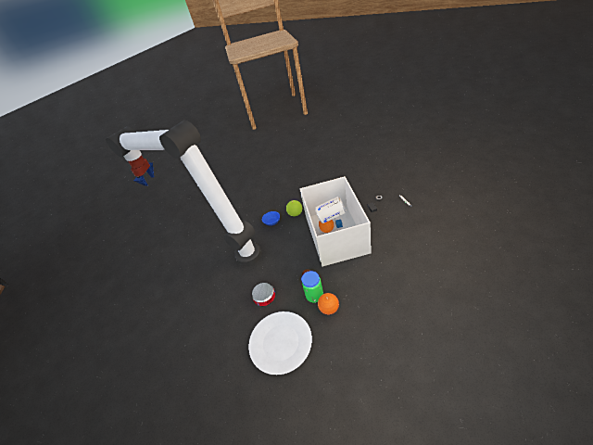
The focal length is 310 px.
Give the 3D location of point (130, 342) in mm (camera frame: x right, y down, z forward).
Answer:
(-608, 439, 1130)

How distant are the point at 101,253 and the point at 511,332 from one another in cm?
171.5

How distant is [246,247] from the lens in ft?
4.094

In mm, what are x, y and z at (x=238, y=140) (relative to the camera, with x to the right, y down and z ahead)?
(-393, -557, 2100)

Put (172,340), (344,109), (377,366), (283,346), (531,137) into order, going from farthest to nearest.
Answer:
1. (344,109)
2. (531,137)
3. (172,340)
4. (283,346)
5. (377,366)

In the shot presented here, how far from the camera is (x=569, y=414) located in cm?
75.8

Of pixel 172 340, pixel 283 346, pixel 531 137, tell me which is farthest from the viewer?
pixel 531 137

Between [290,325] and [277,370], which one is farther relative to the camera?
[290,325]

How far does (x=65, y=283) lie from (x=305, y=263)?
3.653ft

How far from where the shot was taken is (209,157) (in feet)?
6.588

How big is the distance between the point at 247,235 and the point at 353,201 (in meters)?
0.449

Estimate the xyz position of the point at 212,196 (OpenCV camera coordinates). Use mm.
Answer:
(-294, -93, 1085)

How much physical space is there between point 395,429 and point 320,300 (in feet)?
1.328

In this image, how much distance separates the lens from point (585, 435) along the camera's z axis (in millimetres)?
727

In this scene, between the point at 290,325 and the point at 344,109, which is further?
the point at 344,109

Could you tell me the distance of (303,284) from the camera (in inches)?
41.36

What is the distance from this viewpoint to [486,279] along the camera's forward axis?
105.0cm

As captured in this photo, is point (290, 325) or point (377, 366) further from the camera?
point (290, 325)

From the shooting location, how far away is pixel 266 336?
1.044 meters

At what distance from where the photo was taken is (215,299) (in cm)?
119.6

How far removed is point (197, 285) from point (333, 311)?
57.7 cm

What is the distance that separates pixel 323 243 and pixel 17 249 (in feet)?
5.572

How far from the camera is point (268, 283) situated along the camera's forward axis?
116.6 centimetres
